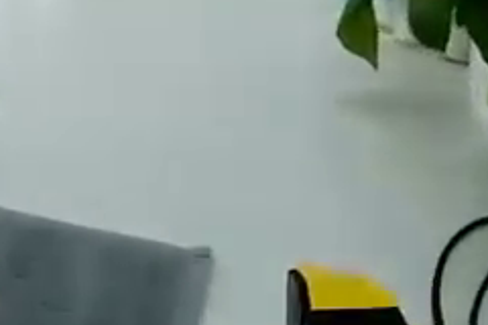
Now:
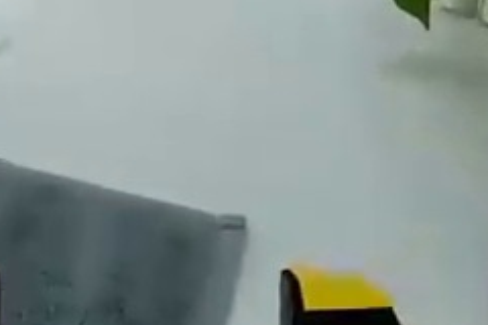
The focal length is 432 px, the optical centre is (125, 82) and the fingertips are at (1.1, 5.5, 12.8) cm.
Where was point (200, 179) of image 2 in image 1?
[171, 218]
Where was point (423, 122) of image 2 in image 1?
[373, 153]
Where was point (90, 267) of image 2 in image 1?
[80, 297]
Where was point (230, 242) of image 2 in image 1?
[198, 273]
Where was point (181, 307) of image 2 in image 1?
out of view
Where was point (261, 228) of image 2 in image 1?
[225, 259]
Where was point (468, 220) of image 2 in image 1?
[411, 241]
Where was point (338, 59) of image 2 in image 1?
[295, 100]
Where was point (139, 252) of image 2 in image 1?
[121, 284]
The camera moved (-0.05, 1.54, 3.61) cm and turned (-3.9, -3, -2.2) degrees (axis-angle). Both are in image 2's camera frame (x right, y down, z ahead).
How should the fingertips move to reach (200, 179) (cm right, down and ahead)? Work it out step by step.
Match in image 1: (171, 218)
Lens distortion: small
Corrected for the turn = (171, 218) rotated by (3.9, 3, 2.2) degrees = (188, 189)
Parallax in x = 188 - 200 = -12 px
Pixels from centre = 188 - 125 = 63 px
Depth = (focal length * move right - pixels from centre * move ahead) / parallax = (432 * (-0.05) - 63 * 3.61) / (-12) = (-21.6 - 227.43) / (-12) = -249.03 / (-12) = 20.8 cm
Right of the camera ≈ 3.7 cm
Down from the camera ≈ 4.8 cm
From the fingertips = (right, down, depth) - fingertips = (3.7, 4.8, 20.8) - (1.1, 5.5, 12.8) = (2.6, -0.7, 8.0) cm
Between the fingers? no
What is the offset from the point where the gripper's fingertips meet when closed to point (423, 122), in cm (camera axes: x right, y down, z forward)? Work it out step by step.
Match in image 1: (373, 153)
Lens distortion: too large to triangulate
Estimated depth ≈ 22.1 cm
Right of the camera ≈ 18.5 cm
Down from the camera ≈ 2.5 cm
From the fingertips = (right, down, depth) - fingertips = (18.5, 2.5, 22.1) - (1.1, 5.5, 12.8) = (17.4, -3.0, 9.3) cm
Between the fingers? no
